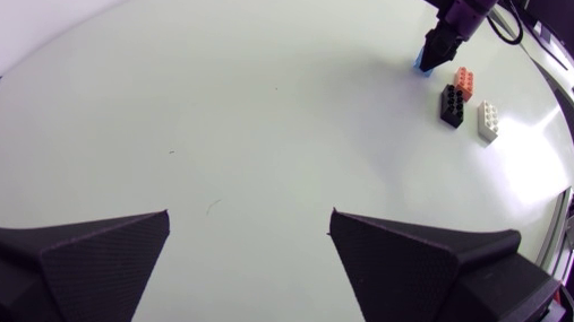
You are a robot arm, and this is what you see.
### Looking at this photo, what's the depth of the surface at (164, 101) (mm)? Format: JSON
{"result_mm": 290}

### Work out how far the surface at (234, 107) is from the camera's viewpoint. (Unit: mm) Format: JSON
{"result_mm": 290}

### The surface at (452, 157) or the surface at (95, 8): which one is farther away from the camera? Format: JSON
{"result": "surface at (95, 8)"}

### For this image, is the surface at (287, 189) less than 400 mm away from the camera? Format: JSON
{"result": true}

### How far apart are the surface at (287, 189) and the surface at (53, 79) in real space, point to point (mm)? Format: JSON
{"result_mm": 457}

